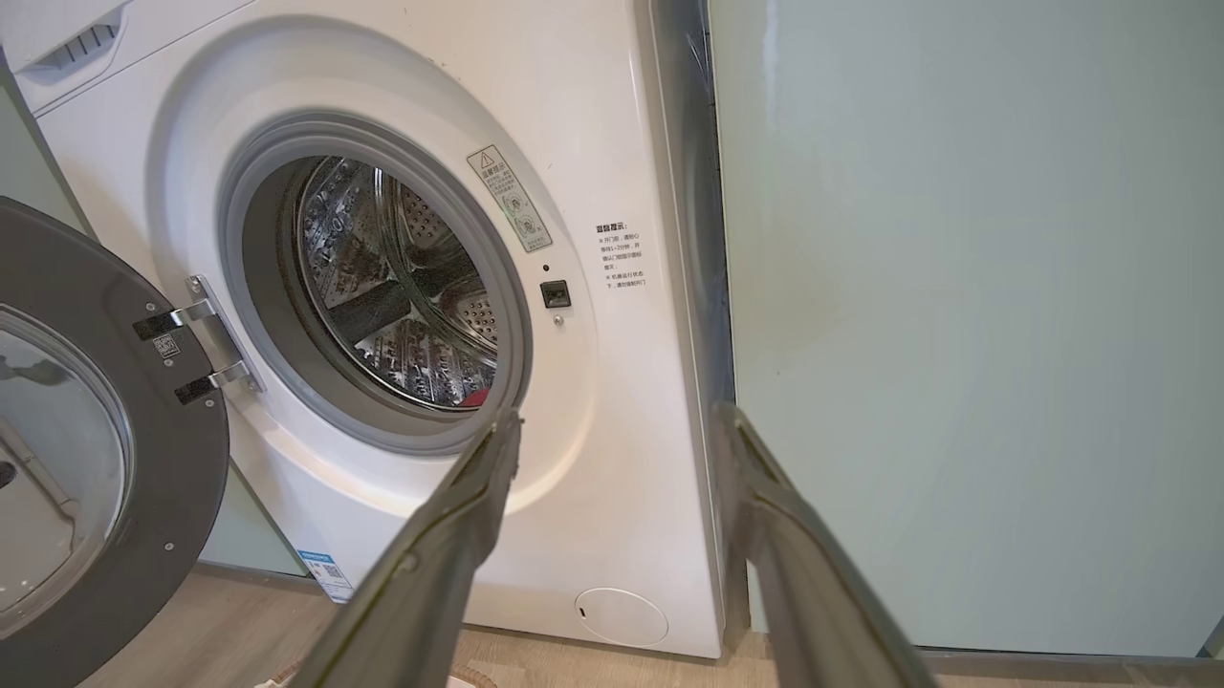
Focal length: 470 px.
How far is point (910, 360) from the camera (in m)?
0.329
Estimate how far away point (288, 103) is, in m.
0.358
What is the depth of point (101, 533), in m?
0.410
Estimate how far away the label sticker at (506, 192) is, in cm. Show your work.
Actual size ≈ 8.3 cm
Edges: (480, 151), (543, 248)
Size in pixels = √((543 − 480)² + (248 − 151)²) = 116 px
Distance = focal length × actual size ÷ size in pixels = 470 × 8.3 ÷ 116 = 33.6 cm
